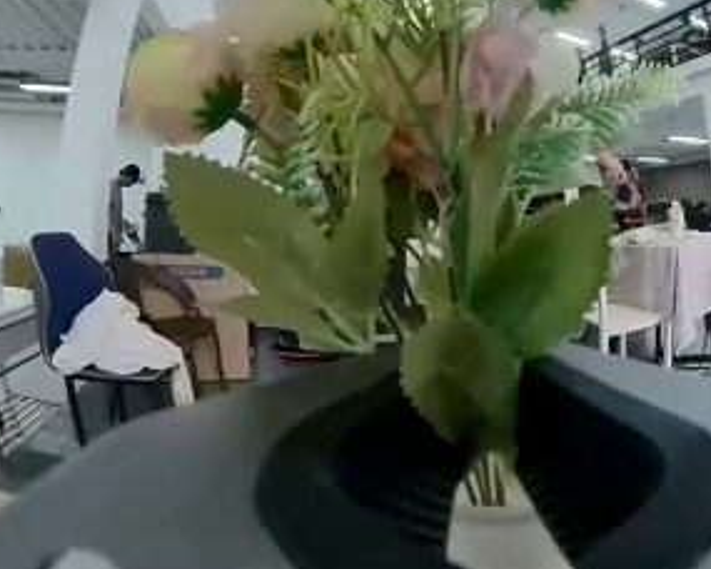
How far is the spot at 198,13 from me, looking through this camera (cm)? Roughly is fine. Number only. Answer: 274
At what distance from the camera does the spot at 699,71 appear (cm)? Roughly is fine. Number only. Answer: 279
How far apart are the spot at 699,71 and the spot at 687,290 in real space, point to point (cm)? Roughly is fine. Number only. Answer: 407
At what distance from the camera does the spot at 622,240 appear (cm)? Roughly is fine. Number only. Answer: 155
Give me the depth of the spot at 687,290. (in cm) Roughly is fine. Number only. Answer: 123
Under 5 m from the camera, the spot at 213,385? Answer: Yes.
